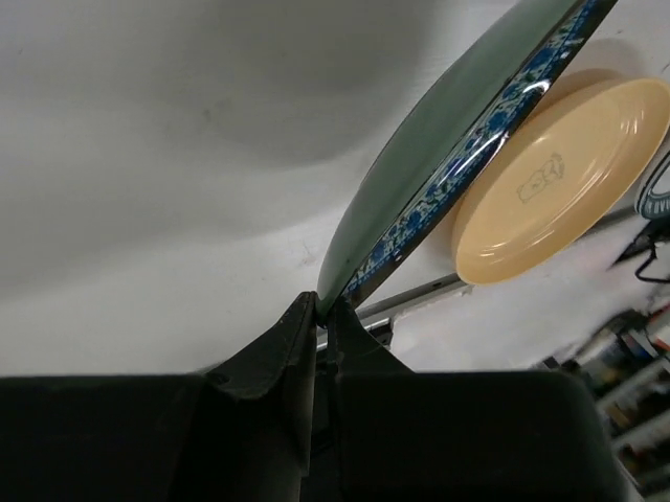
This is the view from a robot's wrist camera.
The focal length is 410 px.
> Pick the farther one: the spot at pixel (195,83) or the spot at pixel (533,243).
The spot at pixel (533,243).
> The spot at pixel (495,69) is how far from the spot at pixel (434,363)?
534 millimetres.
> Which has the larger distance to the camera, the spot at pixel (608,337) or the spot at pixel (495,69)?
The spot at pixel (608,337).
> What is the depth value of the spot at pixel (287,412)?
69 millimetres.
